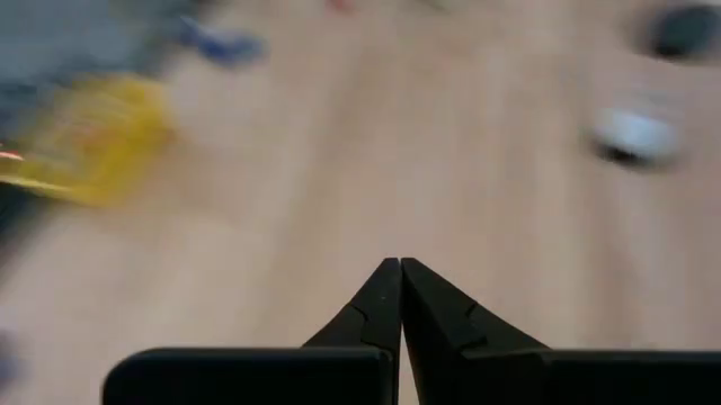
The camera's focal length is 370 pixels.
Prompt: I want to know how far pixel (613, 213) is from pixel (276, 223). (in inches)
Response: ~10.2 inches

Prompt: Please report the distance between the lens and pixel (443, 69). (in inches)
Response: Looks like 15.0 inches.

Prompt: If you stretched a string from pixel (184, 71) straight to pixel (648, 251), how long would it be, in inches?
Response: ~21.7 inches

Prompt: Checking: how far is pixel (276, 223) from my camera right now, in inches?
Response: It's roughly 12.5 inches from the lens.

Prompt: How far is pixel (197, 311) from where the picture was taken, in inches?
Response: Pixel (197, 311) sits about 11.3 inches away.

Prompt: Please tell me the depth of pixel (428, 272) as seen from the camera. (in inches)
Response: Roughly 3.7 inches from the viewpoint.

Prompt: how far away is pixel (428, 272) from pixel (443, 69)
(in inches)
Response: Close to 13.2 inches.

